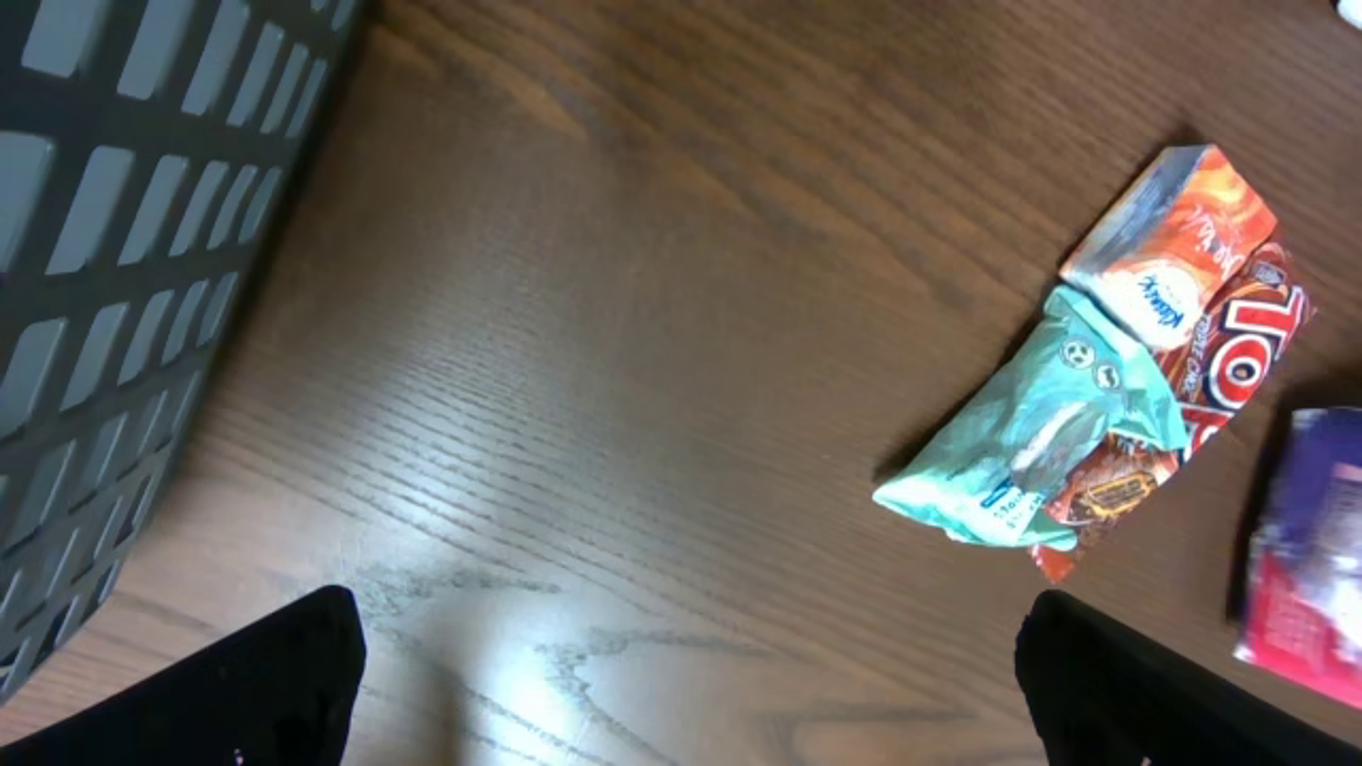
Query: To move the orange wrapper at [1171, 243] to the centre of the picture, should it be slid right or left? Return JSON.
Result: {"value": "left"}
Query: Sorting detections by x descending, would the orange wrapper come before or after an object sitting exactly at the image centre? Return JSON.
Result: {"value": "before"}
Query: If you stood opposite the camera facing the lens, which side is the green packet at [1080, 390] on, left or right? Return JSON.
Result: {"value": "left"}
